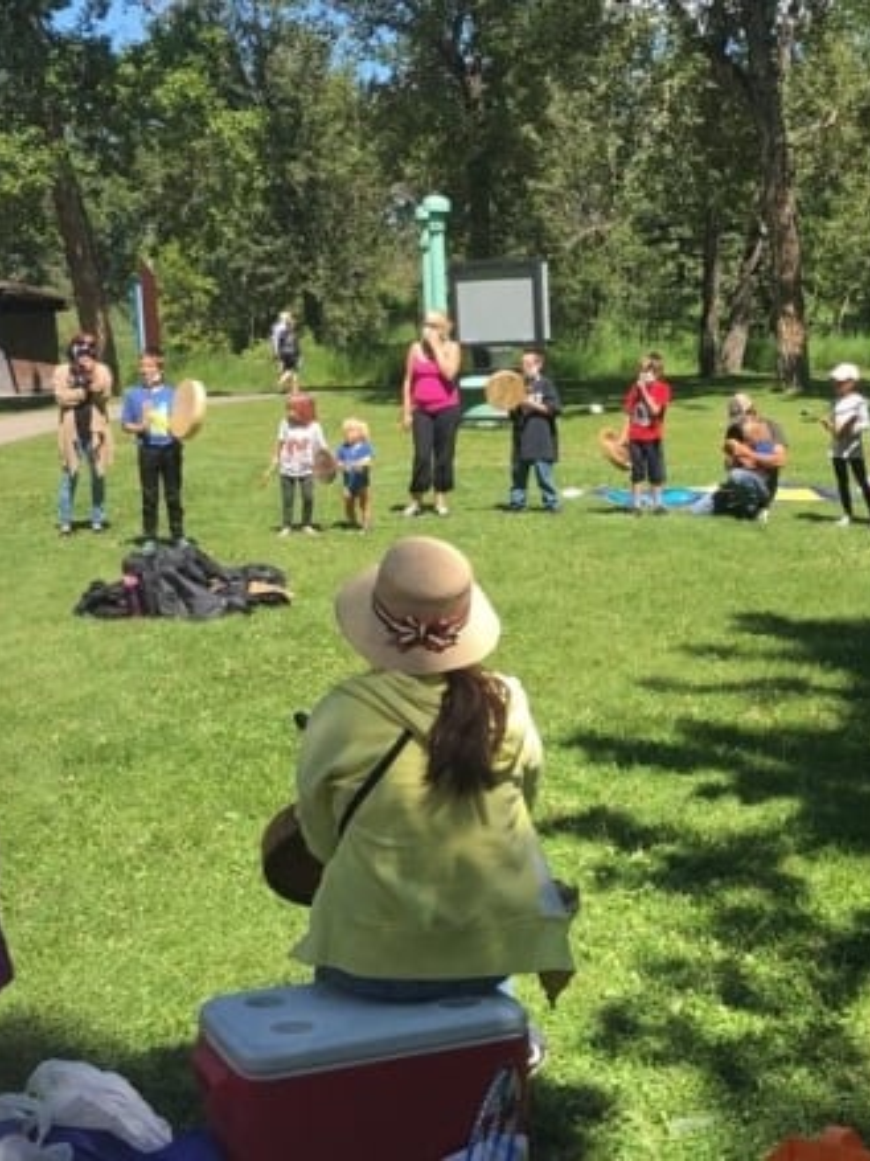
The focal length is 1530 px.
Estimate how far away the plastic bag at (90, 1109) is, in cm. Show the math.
Edge pixels: (25, 1086), (171, 1126)
Real size ~ 30.9 cm
Apparent size = sqrt((171 - 25)**2 + (1126 - 1086)**2) = 151 px
Distance = focal length * real size / apparent size = 1530 * 30.9 / 151 = 313.1 cm
